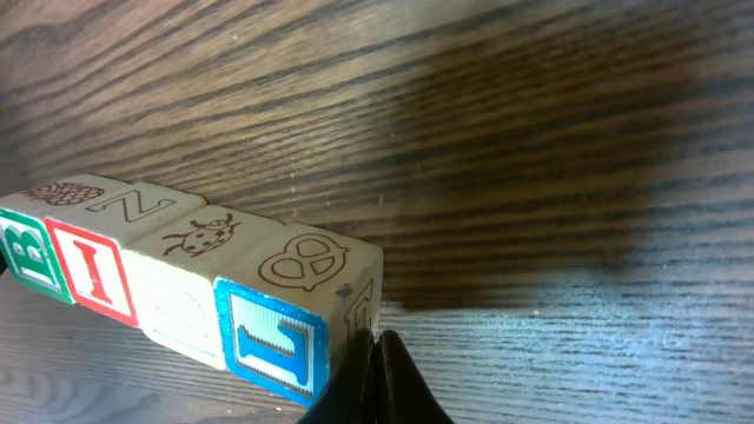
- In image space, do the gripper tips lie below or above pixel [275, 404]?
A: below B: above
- B: above
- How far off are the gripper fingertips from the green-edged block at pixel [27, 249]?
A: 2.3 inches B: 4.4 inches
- B: 4.4 inches
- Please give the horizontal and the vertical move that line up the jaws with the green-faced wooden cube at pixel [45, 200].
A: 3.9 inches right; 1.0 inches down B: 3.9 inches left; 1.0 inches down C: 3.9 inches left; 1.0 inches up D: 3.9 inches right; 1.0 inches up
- C: 3.9 inches left; 1.0 inches up
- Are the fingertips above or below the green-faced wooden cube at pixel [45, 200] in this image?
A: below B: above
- A: below
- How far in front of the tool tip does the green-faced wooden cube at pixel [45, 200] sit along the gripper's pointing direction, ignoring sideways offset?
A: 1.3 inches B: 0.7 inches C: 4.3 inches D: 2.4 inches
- A: 1.3 inches
